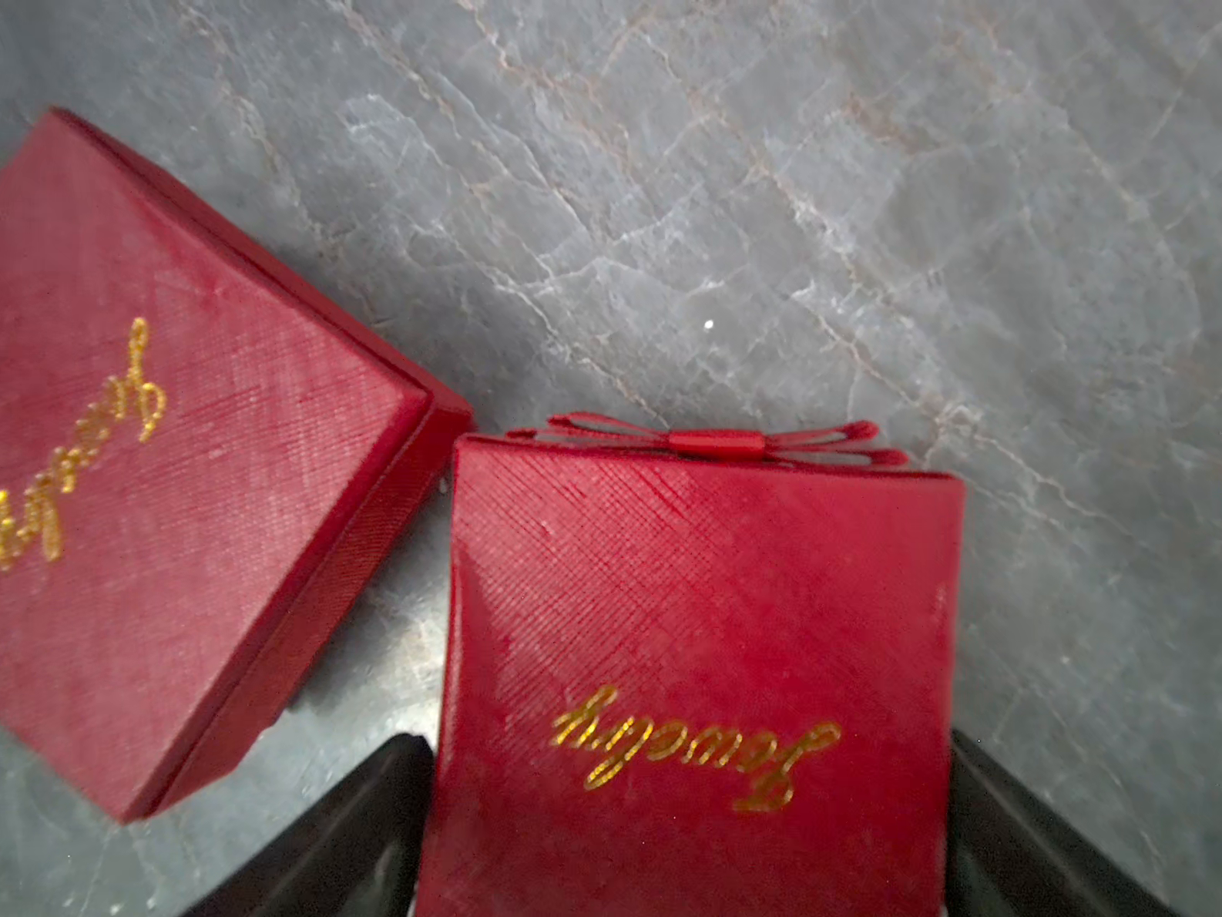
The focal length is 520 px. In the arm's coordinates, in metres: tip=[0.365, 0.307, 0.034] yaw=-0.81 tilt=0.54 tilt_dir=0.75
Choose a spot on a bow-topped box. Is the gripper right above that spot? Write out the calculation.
Bow-topped box: pixel (696, 753)
Spot straight below the gripper: (676, 755)
Offset right in the image ≈ 0.003 m
Offset up in the image ≈ 0.007 m
Image right, in the arm's axes = (cos(yaw), sin(yaw)) = (cos(-0.81), sin(-0.81)) = (0.689, -0.724)
Image up, in the arm's axes = (-sin(yaw), cos(yaw)) = (0.724, 0.689)
Move = offset right × image right + offset up × image up = 0.003 × (0.689, -0.724) + 0.007 × (0.724, 0.689) = (0.007, 0.003) m
Goal = tip + move = (0.365, 0.307) + (0.007, 0.003) = (0.372, 0.310) m
Length of the move = √(0.007² + 0.003²) = 0.008 m
Lined up (within 0.02 m)? 0.008 < 0.02, so yes
